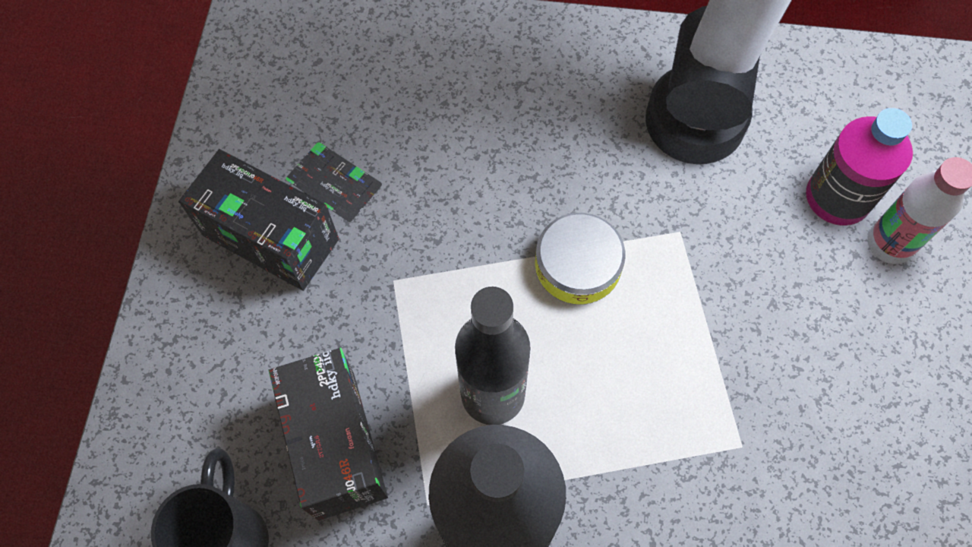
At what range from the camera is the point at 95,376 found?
169.8 centimetres

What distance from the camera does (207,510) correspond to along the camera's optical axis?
785 mm

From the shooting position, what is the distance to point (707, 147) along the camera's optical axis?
0.901m

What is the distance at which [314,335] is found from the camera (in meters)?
0.865

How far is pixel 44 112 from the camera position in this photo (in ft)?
6.305

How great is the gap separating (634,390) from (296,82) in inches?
19.00

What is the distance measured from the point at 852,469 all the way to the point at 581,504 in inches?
9.66

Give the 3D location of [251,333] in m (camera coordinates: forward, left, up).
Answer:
(0.867, 0.224, -0.057)

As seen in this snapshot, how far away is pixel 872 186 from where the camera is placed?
0.827m

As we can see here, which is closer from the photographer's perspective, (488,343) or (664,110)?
(488,343)

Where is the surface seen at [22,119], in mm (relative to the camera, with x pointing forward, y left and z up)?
(1915, 979, 325)

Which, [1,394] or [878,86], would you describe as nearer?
[878,86]

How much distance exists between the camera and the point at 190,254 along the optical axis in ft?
2.948

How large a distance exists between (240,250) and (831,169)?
0.566 meters

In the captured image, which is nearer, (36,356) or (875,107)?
(875,107)

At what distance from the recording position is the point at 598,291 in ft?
2.773

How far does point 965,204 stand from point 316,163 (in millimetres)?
659
